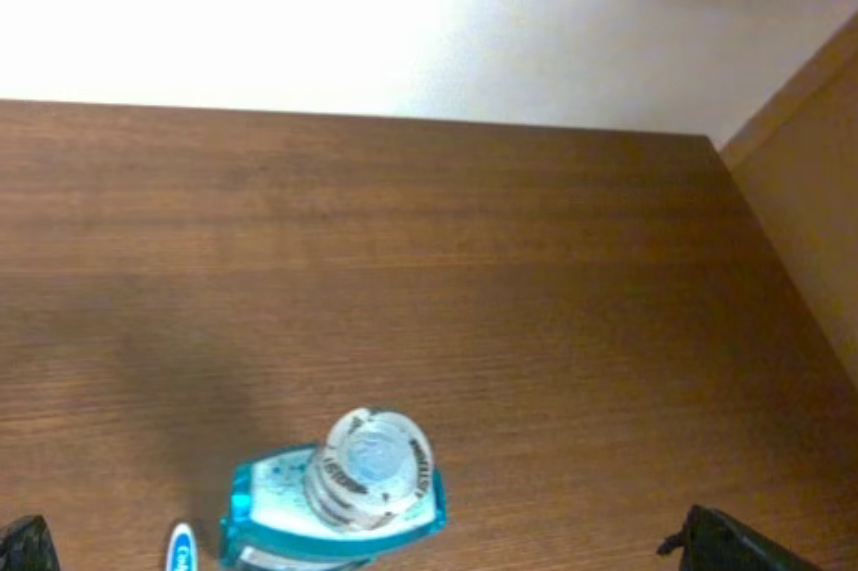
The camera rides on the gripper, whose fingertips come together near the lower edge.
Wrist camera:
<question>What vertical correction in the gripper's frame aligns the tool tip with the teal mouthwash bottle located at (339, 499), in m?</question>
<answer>Move 0.045 metres down.</answer>
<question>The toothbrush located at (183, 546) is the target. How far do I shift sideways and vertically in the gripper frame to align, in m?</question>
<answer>It's 0.080 metres left and 0.149 metres down in the gripper's frame.</answer>
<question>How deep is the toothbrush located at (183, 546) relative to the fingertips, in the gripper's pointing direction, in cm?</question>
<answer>Around 15.3 centimetres to go.</answer>
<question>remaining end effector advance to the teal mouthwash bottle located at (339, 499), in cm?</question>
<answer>Roughly 6.5 centimetres.</answer>
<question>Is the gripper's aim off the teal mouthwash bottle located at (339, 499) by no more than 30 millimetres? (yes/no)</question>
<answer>no</answer>
